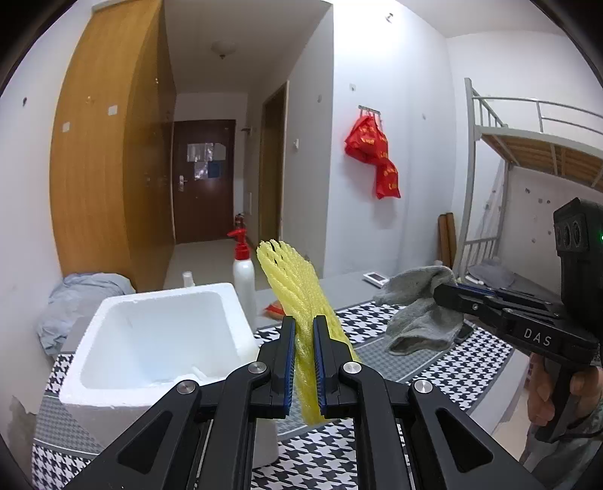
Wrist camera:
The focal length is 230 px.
The spot at pixel (363, 135) or the spot at pixel (291, 66), which one's closer? the spot at pixel (363, 135)
The spot at pixel (120, 156) or the spot at pixel (386, 106), which one's closer? the spot at pixel (120, 156)
The spot at pixel (346, 89) or the spot at pixel (169, 104), which one's closer? the spot at pixel (346, 89)
Please tell me the depth of the spot at pixel (415, 254) as seen from the camera. A rough figure will do. 7 ft
Estimate, in the real 3D scene, the distance from the spot at pixel (291, 66) to the spot at pixel (120, 156). A rough figure will do. 6 ft
